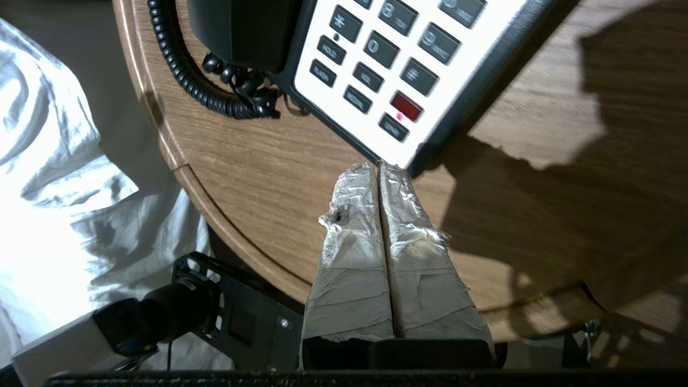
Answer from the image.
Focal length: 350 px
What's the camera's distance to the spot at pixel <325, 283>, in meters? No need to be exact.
Somewhere near 0.08 m.
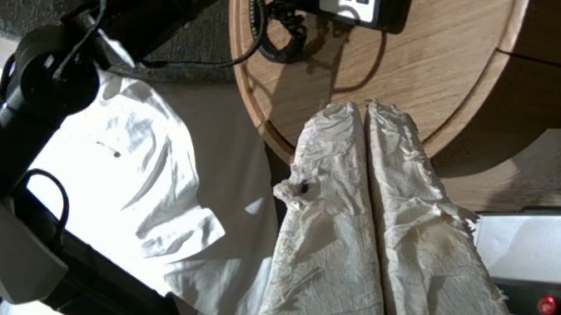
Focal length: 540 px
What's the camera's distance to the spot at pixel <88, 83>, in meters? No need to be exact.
Somewhere near 0.48 m.
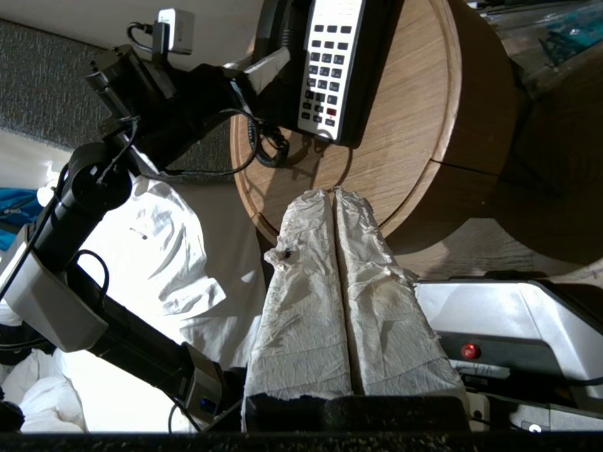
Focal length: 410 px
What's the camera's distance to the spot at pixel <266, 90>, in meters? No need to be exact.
Somewhere near 0.50 m.
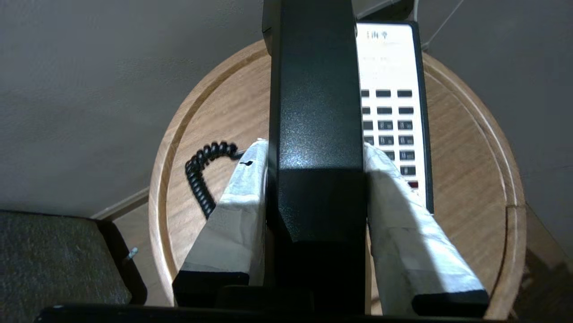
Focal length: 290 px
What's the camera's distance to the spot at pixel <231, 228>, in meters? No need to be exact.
Somewhere near 0.07 m.
